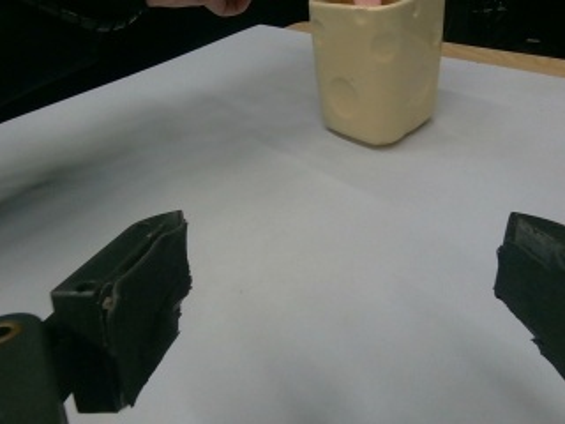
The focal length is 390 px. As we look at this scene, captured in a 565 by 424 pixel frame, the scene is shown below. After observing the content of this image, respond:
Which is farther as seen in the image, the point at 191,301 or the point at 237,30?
the point at 237,30

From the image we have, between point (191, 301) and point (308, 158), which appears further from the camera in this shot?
point (308, 158)

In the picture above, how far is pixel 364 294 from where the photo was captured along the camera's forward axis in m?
0.21

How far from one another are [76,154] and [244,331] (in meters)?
0.30

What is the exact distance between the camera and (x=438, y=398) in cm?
16.3

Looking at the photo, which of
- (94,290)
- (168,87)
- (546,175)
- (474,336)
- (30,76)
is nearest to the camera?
(94,290)

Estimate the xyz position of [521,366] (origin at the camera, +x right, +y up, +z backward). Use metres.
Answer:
(0.107, -0.069, -0.166)

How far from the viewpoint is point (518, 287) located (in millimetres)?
82

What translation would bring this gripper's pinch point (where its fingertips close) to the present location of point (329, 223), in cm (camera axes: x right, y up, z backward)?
(1.7, -0.1, -14.7)

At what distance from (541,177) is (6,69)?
0.39m

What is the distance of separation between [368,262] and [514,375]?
0.09 metres

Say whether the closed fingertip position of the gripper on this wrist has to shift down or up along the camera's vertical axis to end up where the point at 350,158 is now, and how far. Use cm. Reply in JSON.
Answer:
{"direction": "up", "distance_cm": 5.1}

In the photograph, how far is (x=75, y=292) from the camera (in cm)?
6.3

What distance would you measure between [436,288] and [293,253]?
0.286ft

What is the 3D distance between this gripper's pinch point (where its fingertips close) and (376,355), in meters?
0.10

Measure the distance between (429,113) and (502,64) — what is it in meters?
0.20

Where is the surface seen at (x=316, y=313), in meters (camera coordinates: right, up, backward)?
(0.019, -0.055, -0.207)

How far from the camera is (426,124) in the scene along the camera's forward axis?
33.2 centimetres

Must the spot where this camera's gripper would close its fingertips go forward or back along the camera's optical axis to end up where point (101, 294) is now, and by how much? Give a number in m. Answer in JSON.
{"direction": "back", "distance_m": 0.049}

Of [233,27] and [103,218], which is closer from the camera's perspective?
[103,218]

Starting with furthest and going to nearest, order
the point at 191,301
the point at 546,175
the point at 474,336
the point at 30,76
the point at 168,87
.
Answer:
the point at 168,87 > the point at 30,76 > the point at 546,175 > the point at 191,301 > the point at 474,336

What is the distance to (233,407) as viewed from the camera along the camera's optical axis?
17.7 centimetres

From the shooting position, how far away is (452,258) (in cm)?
21.7

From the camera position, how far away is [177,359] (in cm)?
20.2

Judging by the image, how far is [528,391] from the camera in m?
0.16

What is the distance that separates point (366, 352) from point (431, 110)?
0.723 feet

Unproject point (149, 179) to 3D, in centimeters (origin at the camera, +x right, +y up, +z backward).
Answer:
(-11.5, 2.8, -34.0)
